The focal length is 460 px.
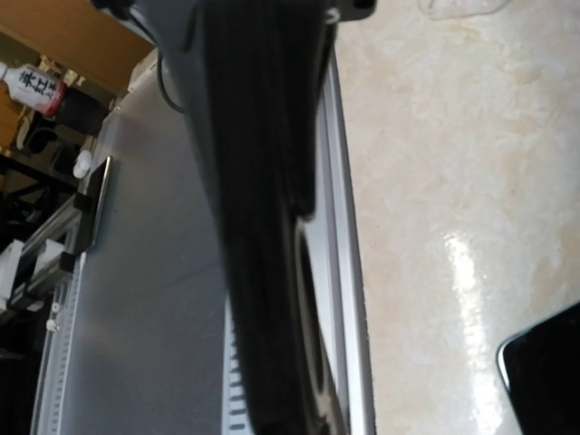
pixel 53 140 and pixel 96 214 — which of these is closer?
pixel 96 214

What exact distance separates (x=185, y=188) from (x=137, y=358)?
19.3cm

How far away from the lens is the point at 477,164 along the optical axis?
270 millimetres

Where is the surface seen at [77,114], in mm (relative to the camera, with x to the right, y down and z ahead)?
(-410, -203, 853)

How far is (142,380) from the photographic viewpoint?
1.431ft

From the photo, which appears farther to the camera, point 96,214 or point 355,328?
point 96,214

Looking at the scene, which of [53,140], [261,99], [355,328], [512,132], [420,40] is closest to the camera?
[261,99]

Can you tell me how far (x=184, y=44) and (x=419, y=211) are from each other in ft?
0.738

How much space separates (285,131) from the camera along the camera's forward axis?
0.093 m

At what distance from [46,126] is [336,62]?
3.163 meters

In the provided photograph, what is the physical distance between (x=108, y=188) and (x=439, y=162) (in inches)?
22.14

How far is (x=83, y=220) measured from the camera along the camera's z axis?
71.1cm

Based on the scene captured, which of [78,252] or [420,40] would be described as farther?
[78,252]

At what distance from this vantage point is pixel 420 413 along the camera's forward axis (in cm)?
23.7

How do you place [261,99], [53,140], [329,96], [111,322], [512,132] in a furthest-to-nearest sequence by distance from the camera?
[53,140] > [111,322] > [329,96] > [512,132] > [261,99]

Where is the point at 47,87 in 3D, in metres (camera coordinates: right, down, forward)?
(-0.451, -0.247, 0.800)

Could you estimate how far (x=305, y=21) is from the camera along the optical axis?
0.097 metres

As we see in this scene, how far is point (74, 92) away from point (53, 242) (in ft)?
0.983

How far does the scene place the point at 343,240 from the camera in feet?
1.067

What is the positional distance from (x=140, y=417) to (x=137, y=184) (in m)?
0.323

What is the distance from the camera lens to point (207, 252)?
436 millimetres

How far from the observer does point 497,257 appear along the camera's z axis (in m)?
0.240

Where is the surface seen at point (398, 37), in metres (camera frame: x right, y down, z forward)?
(0.093, -0.150, 0.364)
